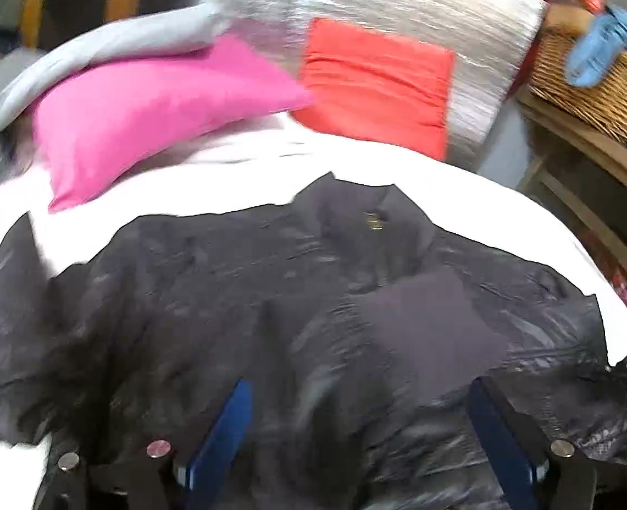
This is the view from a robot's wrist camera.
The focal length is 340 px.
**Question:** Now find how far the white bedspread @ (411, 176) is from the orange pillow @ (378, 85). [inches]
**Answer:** I get 13.4 in.

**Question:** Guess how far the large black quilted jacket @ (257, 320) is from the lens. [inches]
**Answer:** Roughly 9.4 in.

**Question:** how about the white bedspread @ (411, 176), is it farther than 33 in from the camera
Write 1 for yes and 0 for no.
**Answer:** 0

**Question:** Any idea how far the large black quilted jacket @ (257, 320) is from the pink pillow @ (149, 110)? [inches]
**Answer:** About 11.5 in.

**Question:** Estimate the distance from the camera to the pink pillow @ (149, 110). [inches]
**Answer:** Roughly 13.6 in.

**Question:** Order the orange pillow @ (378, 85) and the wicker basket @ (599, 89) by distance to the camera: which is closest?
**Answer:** The wicker basket.

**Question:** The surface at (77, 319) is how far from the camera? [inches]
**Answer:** Close to 6.8 in.

